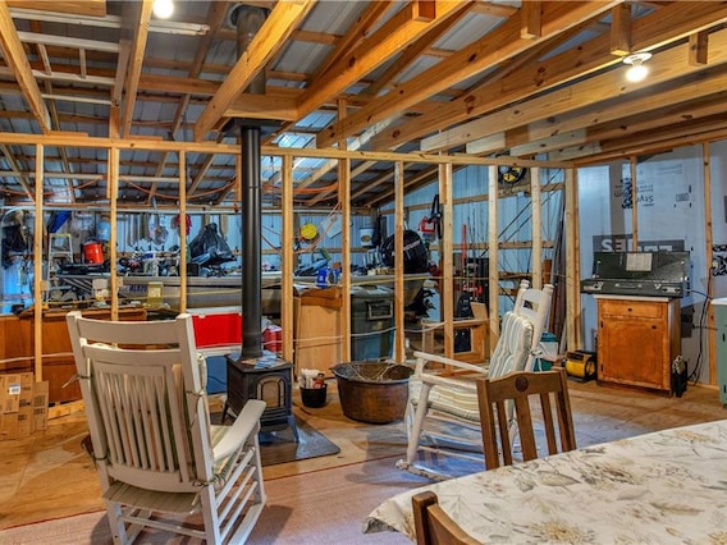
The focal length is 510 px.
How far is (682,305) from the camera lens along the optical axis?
5132 mm

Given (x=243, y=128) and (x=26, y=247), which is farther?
(x=26, y=247)

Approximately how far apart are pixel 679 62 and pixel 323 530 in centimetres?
339

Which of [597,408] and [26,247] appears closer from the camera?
[597,408]

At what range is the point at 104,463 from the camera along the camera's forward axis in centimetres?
207

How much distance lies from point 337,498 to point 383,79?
3311 millimetres

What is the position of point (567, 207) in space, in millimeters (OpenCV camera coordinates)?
(2418, -766, 6024)

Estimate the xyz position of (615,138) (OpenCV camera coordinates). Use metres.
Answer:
(2.57, -1.37, 5.19)

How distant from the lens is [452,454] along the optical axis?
3.28m

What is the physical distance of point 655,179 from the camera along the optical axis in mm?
5396

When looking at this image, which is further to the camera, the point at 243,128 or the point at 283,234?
the point at 283,234

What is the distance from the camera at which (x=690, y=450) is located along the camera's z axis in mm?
1524

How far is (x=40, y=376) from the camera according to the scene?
405cm

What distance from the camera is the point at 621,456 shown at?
149cm

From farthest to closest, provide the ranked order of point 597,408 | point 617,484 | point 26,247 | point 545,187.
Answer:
point 26,247 → point 545,187 → point 597,408 → point 617,484

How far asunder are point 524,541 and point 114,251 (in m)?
4.13

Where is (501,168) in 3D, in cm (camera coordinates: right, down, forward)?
(176, -133, 649)

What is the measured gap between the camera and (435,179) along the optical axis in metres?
9.17

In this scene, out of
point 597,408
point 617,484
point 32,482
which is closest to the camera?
point 617,484

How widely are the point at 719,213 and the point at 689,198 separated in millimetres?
316

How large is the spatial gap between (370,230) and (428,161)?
5.59 metres

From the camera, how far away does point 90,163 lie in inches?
285

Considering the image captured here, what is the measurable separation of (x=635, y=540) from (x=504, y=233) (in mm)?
7239
